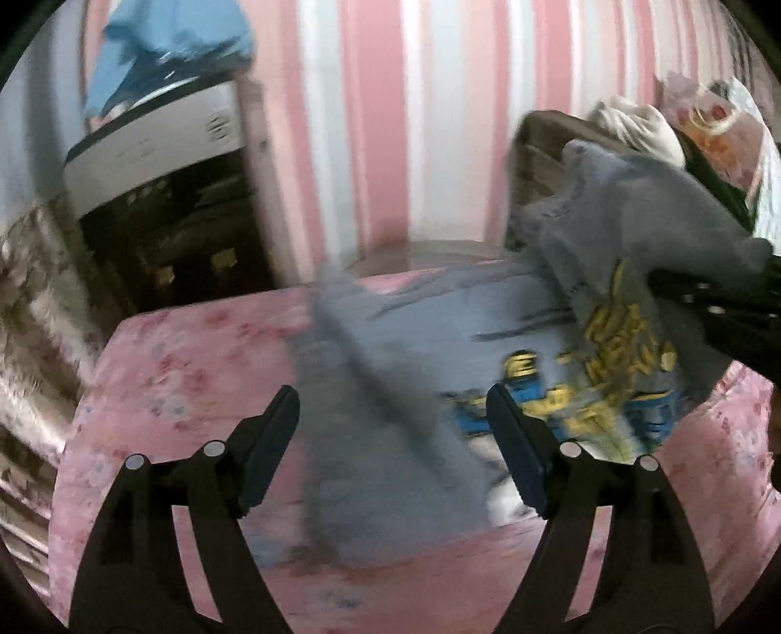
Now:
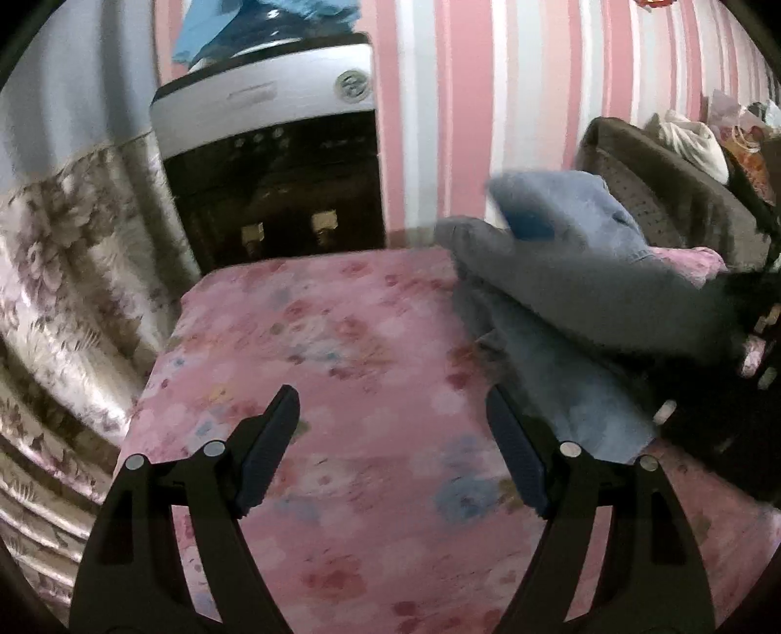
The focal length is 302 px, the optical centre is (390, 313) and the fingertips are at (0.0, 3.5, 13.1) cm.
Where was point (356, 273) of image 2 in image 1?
[219, 323]
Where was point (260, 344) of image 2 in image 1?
[138, 395]
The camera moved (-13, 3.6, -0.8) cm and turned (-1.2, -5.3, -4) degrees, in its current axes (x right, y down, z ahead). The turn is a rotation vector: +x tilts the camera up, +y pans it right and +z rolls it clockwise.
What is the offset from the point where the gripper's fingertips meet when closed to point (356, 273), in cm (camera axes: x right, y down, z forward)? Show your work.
Match in image 1: (219, 323)
Lens distortion: too large to triangulate
Estimated depth ≈ 34.0 cm
Right of the camera = (x - centre x) · depth / focal length = (356 - 390) · 34.0 / 302 = -3.8 cm
Down from the camera = (y - centre y) · depth / focal length = (273 - 313) · 34.0 / 302 = -4.5 cm
Offset = (right, down, depth) - fingertips = (-3.8, -4.5, 34.0) - (0.0, 3.5, 13.1) = (-3.8, -8.0, 20.9) cm
Would closing now pinch that exact spot? no
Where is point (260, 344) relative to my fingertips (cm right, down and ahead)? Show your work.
Match in image 1: (138, 395)
Lens distortion: too large to triangulate
Estimated depth ≈ 26.4 cm
Right of the camera ≈ -12.1 cm
Down from the camera ≈ 2.9 cm
Offset = (right, down, depth) - fingertips = (-12.1, 2.9, 26.4) - (0.0, 3.5, 13.1) = (-12.1, -0.6, 13.3) cm
Would closing now pinch that exact spot? no
